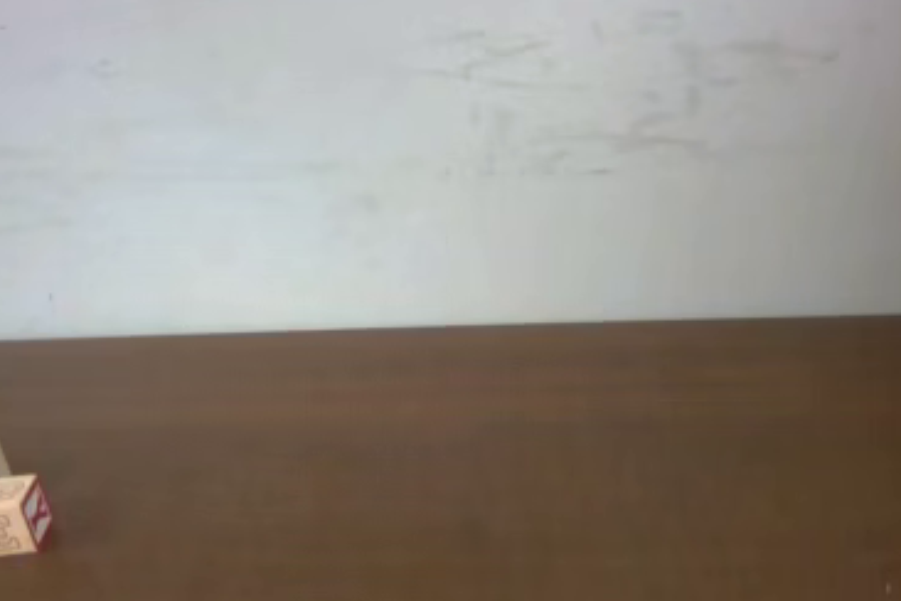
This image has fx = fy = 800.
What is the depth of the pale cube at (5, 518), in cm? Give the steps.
Actual span ≈ 3.9 cm
Endpoints: (0, 479), (10, 554)
Span in the image = √((10 − 0)² + (554 − 479)²) = 76 px
Distance from the camera = focal length × actual span ÷ span in the image = 800 × 3.9 ÷ 76 = 41.1 cm
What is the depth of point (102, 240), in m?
0.62
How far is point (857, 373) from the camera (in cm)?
53.9
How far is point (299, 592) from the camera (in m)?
0.38
